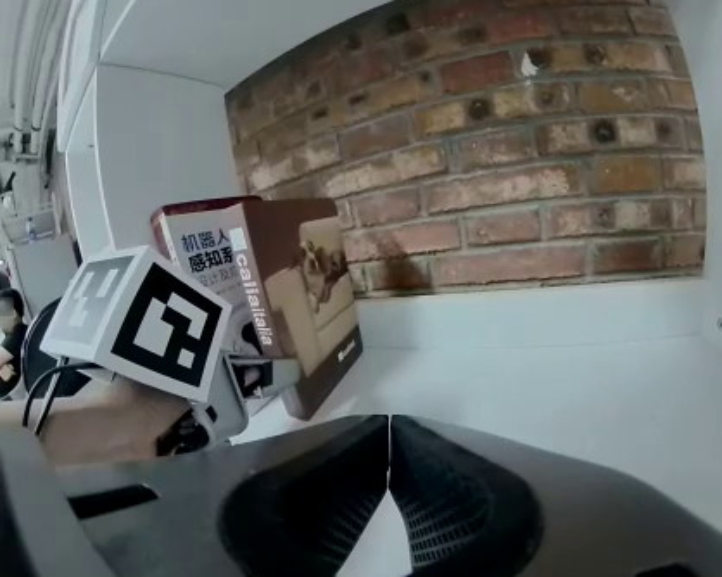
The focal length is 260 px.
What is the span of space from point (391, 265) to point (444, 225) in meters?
0.115

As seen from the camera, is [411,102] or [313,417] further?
[411,102]

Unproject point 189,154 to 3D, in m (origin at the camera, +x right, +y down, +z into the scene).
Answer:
(-0.269, -0.205, 0.348)

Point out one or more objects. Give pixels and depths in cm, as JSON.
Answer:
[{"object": "brick back wall", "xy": [489, 147], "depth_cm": 31.9}, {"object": "bare shelf floor", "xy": [579, 375], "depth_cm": 23.3}]

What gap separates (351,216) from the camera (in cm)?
45.3

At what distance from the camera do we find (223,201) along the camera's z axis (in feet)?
1.150

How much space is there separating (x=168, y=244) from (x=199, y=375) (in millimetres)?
214

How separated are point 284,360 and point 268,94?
1.683 ft

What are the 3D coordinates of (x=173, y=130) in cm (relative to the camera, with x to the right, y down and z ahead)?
(-28.7, -23.5, 32.1)

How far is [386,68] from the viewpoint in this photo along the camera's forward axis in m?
0.340

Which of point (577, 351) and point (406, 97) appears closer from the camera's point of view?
point (577, 351)

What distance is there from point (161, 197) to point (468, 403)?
471 millimetres

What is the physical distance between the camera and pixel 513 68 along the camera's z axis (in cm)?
26.3

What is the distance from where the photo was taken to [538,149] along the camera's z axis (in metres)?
0.290

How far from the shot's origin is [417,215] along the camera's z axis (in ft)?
1.313

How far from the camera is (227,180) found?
1.351 ft

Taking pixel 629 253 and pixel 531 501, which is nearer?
pixel 531 501

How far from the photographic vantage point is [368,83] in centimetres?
36.0
